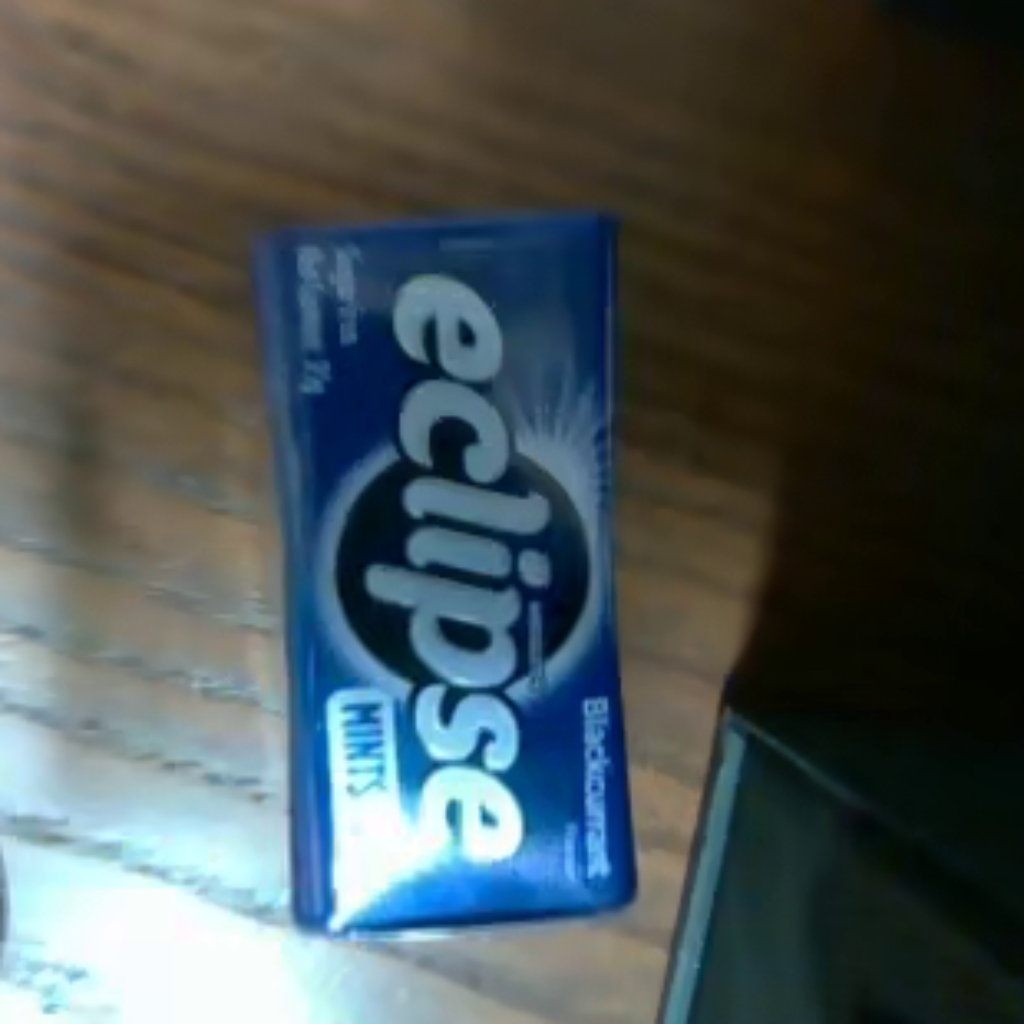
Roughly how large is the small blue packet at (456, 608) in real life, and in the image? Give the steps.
Physical span ~ 7.4 cm
Opposite edges: (432, 223), (476, 922)
Span in pixels = sqrt((476 - 432)**2 + (922 - 223)**2) = 700 px
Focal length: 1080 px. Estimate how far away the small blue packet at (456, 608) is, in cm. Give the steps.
Distance = focal length * physical span / span in pixels = 1080 * 7.4 / 700 = 11.4 cm
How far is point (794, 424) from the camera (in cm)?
13.9
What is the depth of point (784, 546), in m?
0.14
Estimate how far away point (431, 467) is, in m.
0.11
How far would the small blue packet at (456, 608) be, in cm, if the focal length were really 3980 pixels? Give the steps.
Distance = focal length * physical span / span in pixels = 3980 * 7.4 / 700 = 42.1 cm
